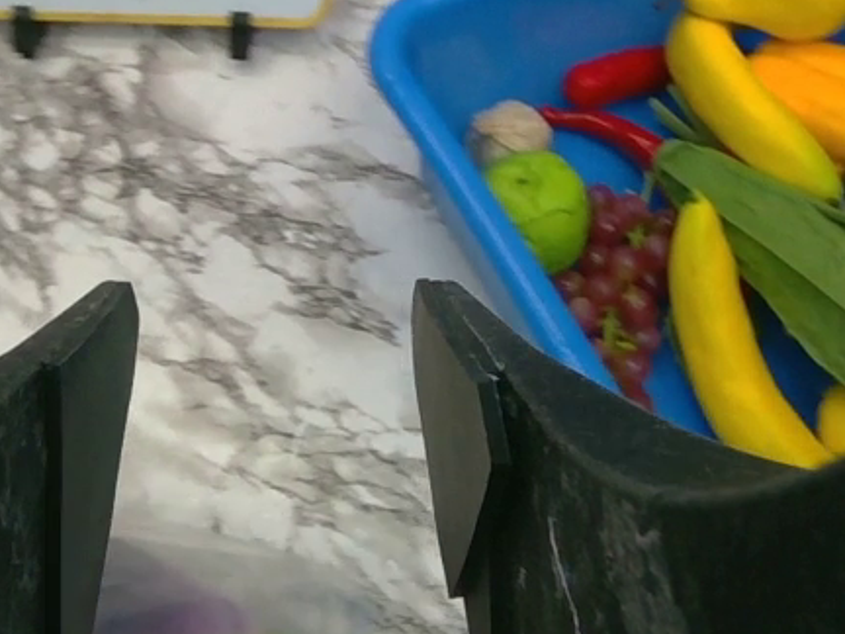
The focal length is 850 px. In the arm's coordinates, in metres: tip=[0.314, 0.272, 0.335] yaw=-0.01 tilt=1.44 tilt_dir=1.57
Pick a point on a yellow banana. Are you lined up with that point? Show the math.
Yellow banana: pixel (756, 421)
Where the gripper would land if lowered vertically: (329, 570)
Gap right in the picture ≈ 0.207 m
Gap up in the picture ≈ 0.055 m
Picture right, in the arm's axes = (cos(yaw), sin(yaw)) = (cos(-0.01), sin(-0.01)) = (1.000, -0.010)
Picture up, in the arm's axes = (-sin(yaw), cos(yaw)) = (0.010, 1.000)
Move = gap right × picture right + gap up × picture up = 0.207 × (1.000, -0.010) + 0.055 × (0.010, 1.000) = (0.208, 0.053) m
Goal = tip + move = (0.314, 0.272) + (0.208, 0.053) = (0.522, 0.325) m
Distance to move = √(0.208² + 0.053²) = 0.215 m
Lined up (within 0.02 m)? 0.215 ≥ 0.02, so no
